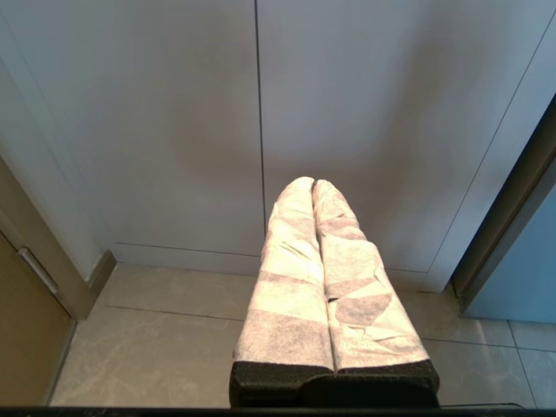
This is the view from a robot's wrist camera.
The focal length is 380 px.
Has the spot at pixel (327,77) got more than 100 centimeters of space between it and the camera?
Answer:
No
